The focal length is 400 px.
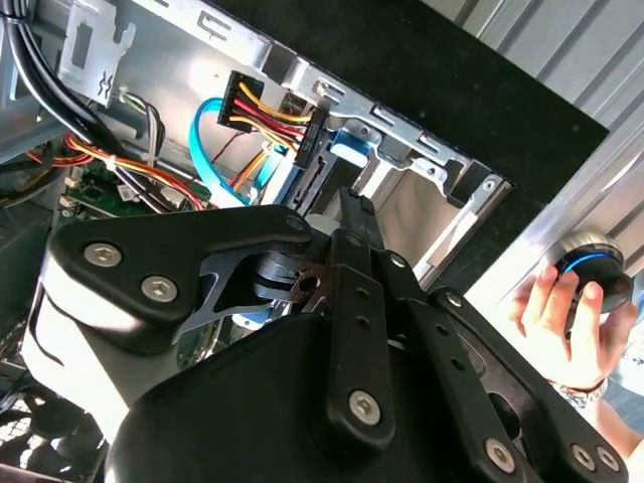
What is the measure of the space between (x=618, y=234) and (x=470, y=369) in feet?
1.249

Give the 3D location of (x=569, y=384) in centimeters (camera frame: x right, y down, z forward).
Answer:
(26.2, 15.4, 41.6)

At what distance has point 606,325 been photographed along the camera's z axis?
0.371 metres

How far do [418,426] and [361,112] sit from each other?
0.382ft

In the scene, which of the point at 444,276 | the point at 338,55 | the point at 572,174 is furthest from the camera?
the point at 444,276

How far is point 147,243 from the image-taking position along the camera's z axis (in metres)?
0.082

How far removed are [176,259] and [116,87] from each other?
0.293 m

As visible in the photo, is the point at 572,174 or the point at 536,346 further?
the point at 536,346

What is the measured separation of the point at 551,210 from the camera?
0.362 metres

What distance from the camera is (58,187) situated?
0.349m

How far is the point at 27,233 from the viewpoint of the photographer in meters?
0.334

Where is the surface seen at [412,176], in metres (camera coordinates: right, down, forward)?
(0.071, -0.049, 0.313)

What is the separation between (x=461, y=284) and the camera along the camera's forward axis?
18.8 cm

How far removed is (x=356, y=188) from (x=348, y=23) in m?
0.074

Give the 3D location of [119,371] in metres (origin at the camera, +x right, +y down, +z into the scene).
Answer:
(-0.034, 0.022, 0.067)

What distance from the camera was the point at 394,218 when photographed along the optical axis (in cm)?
31.2

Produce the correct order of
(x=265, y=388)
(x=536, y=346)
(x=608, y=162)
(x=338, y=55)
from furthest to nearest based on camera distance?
(x=536, y=346) > (x=608, y=162) > (x=338, y=55) > (x=265, y=388)

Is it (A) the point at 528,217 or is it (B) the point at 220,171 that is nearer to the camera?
(A) the point at 528,217

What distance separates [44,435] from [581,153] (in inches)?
16.87

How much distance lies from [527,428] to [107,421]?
89 mm

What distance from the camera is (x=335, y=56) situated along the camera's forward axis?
0.461 ft

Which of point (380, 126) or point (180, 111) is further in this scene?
point (180, 111)

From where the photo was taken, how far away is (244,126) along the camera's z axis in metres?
0.177
